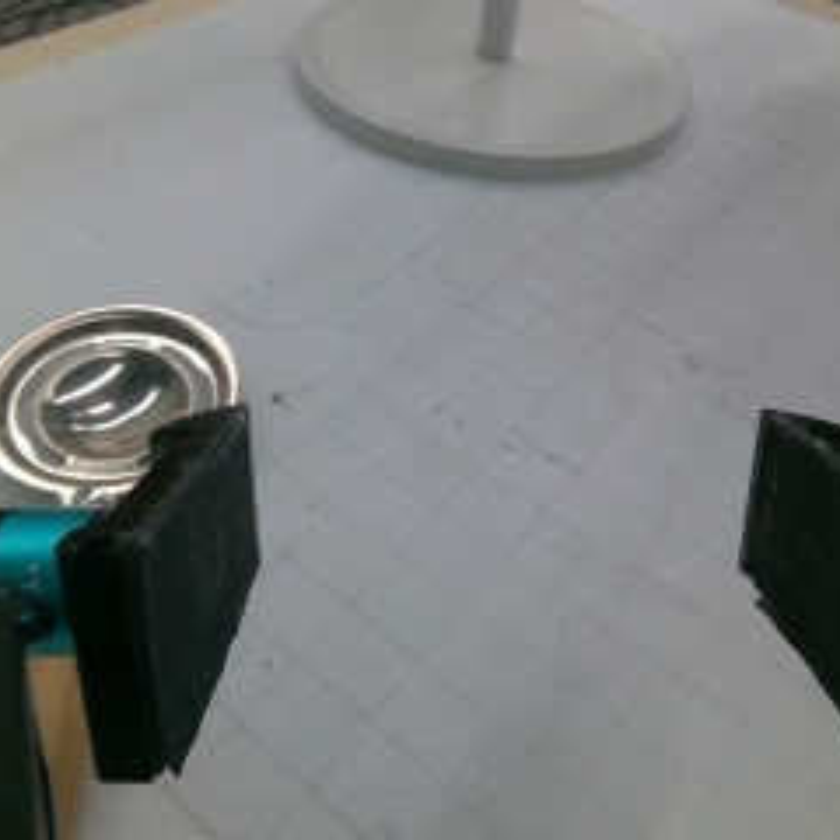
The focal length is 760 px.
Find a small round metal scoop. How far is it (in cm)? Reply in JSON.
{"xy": [120, 369], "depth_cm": 22.9}
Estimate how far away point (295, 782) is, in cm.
16.9
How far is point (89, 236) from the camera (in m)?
0.29
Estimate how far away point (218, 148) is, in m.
0.34
